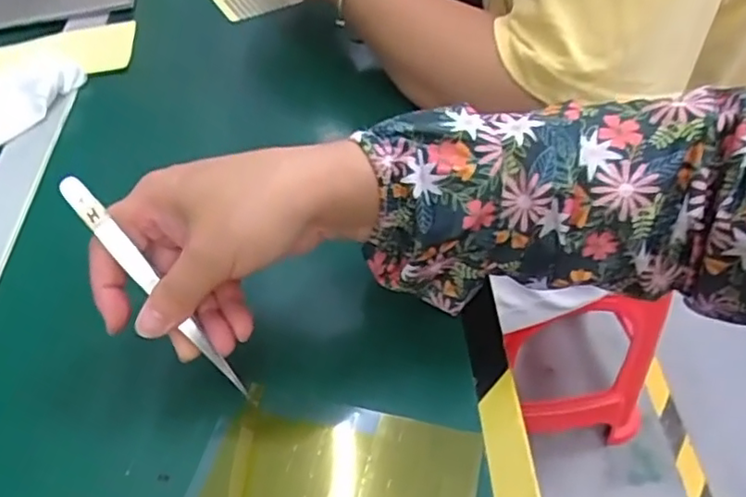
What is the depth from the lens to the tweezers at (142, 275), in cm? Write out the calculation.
Edges: (65, 178), (249, 399)
Real size across the view ≈ 13.9 cm
Size in the image = √((249 - 65)² + (399 - 178)²) = 288 px
Focal length ≈ 620 px
Depth = focal length · real size / size in the image = 620 · 13.9 / 288 = 29.9 cm
